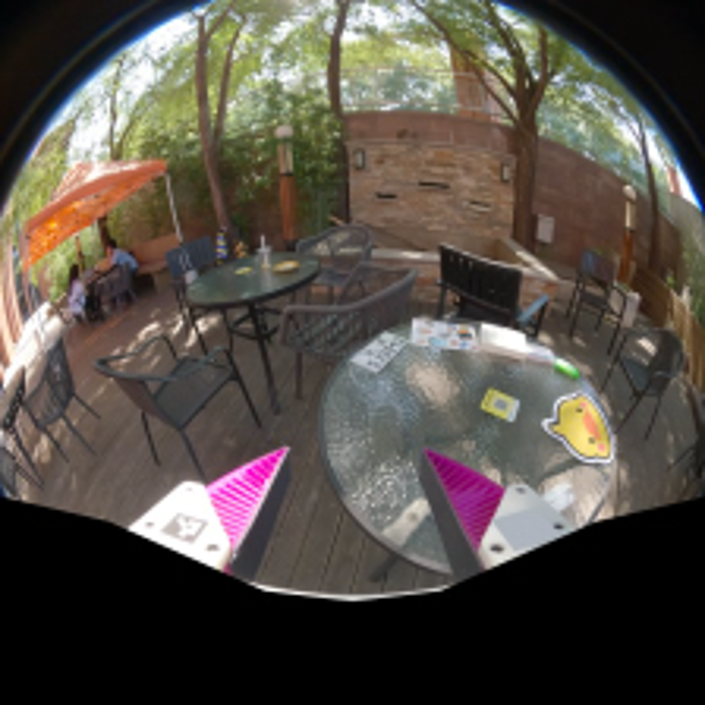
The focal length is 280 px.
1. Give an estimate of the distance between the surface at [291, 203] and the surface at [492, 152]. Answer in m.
3.095m
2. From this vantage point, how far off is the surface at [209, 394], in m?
1.103m
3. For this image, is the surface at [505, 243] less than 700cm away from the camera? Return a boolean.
true
